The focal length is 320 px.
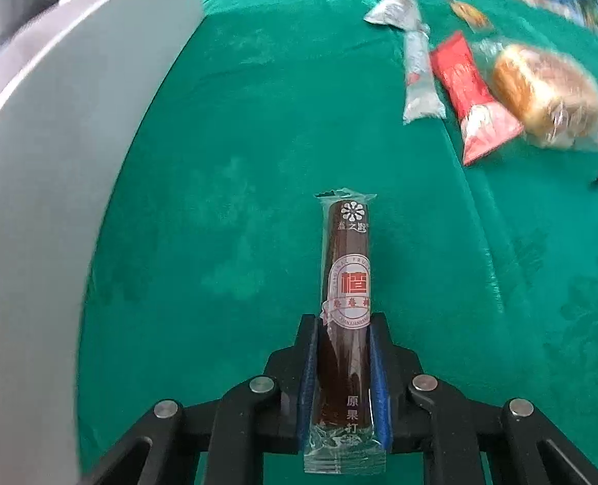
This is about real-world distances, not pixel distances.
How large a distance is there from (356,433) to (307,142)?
0.153m

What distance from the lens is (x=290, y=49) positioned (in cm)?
24.0

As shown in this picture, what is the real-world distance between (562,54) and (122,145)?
1.593 ft

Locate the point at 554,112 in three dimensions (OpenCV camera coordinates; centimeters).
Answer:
(15.8, -8.5, 13.9)

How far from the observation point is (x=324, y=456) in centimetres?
8.7

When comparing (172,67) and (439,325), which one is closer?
(439,325)

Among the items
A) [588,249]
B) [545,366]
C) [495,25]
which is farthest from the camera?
[495,25]

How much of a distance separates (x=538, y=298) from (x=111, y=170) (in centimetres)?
24.7

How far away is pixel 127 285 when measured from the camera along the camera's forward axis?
14.8 centimetres

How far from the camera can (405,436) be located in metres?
0.061

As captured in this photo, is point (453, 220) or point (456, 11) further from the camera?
point (456, 11)

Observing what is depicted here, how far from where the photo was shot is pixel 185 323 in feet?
0.447

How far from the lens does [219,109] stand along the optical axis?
0.674 feet

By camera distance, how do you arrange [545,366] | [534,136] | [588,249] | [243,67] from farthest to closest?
[243,67] > [534,136] > [588,249] > [545,366]

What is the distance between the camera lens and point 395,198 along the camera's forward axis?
156 mm

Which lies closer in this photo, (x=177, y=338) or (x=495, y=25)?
(x=177, y=338)

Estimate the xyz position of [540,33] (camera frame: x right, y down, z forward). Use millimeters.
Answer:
(325, -300, 270)

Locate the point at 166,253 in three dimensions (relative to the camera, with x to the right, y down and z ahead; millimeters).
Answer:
(-69, 5, 154)

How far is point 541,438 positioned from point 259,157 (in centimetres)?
18.0

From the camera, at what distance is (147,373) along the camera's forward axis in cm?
12.6

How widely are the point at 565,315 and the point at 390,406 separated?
0.121 meters

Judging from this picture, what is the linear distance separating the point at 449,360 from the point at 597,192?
170 millimetres

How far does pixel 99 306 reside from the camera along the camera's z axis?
0.144 metres
